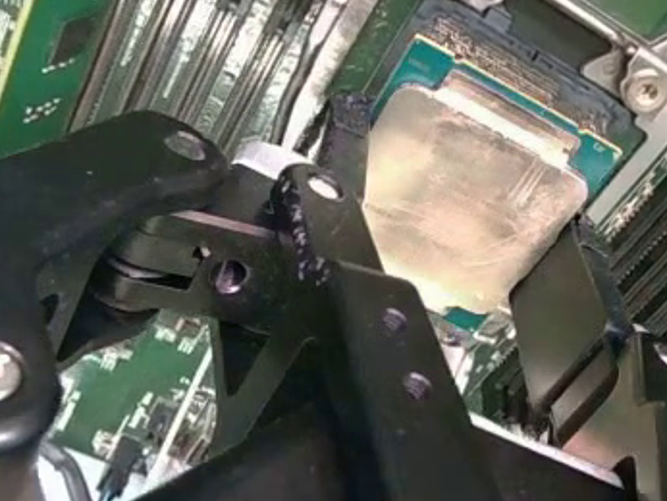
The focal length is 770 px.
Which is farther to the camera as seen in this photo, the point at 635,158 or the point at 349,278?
the point at 635,158

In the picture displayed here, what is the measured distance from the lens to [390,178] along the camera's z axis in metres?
0.141

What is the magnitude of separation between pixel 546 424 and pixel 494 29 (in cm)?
7.7

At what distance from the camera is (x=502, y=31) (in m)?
0.150

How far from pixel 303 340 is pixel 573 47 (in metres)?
0.096

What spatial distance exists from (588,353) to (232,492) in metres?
0.076

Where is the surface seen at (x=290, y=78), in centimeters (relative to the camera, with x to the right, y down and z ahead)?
(-0.9, -3.6, 16.2)

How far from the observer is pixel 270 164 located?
0.124m

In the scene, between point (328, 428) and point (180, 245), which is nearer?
point (328, 428)

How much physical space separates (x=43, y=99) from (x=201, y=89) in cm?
3.1

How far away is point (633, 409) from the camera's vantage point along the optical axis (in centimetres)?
10.2

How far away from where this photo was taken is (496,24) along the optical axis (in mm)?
149

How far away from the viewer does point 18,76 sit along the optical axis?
135mm

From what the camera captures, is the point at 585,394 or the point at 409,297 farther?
the point at 585,394

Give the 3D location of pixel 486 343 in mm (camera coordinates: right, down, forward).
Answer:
(40, 25, 199)

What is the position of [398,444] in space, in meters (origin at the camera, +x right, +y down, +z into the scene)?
(0.006, 0.018, 0.070)

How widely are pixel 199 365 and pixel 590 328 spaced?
0.392 ft

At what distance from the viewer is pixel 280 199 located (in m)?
0.112

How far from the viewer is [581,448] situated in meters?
0.111

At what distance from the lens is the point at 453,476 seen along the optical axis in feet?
0.228

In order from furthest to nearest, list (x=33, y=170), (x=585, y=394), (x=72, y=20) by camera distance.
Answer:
(x=72, y=20) > (x=585, y=394) > (x=33, y=170)

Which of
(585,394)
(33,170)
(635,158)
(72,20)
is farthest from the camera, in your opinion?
(635,158)

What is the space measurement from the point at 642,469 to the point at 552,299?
0.178ft
